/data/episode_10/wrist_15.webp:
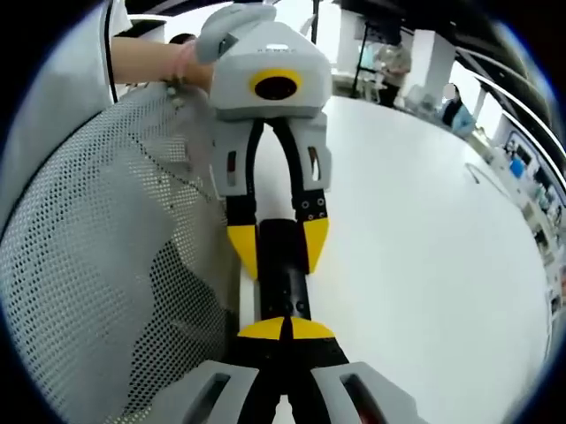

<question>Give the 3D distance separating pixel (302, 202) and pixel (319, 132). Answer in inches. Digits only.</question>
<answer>2.2</answer>
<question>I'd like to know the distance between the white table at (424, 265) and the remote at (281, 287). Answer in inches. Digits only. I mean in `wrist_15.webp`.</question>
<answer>6.6</answer>
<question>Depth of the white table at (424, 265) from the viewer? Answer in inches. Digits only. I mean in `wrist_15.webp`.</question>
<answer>6.6</answer>
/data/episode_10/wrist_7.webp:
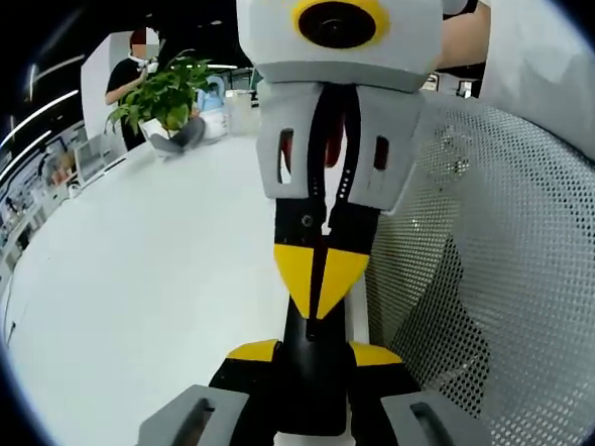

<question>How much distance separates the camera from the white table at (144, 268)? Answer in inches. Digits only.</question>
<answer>7.3</answer>
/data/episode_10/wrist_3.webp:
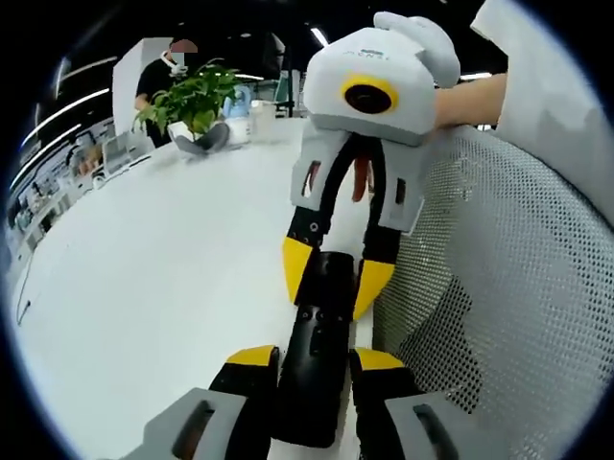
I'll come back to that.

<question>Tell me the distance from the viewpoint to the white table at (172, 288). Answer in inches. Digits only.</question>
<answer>6.2</answer>
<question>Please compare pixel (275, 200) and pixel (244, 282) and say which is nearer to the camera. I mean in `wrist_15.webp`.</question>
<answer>pixel (244, 282)</answer>
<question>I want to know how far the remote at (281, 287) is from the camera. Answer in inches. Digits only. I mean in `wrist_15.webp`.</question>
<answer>5.3</answer>
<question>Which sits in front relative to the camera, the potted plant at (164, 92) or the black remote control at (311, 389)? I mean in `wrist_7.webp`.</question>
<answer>black remote control</answer>
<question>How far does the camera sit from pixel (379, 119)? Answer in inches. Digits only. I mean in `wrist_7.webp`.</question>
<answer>3.2</answer>
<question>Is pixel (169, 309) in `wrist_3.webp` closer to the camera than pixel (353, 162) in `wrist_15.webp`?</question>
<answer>Yes</answer>
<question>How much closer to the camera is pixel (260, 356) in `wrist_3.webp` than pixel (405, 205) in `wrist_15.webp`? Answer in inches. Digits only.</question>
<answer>5.4</answer>
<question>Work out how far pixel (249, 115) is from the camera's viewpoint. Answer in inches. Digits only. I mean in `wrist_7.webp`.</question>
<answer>22.1</answer>
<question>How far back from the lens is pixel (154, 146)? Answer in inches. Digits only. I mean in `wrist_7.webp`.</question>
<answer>18.2</answer>
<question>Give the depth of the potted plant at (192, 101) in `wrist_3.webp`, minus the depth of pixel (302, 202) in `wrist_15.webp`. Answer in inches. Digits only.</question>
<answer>9.8</answer>
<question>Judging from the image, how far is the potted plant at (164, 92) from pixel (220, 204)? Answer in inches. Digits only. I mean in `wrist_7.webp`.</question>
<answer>18.6</answer>
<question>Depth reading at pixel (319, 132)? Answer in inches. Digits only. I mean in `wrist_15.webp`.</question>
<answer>4.9</answer>
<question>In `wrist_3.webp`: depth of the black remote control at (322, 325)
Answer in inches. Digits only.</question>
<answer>4.6</answer>
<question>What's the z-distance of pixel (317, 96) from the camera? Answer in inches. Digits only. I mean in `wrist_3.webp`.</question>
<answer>3.2</answer>
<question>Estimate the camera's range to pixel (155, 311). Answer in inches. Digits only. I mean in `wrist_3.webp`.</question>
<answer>5.3</answer>
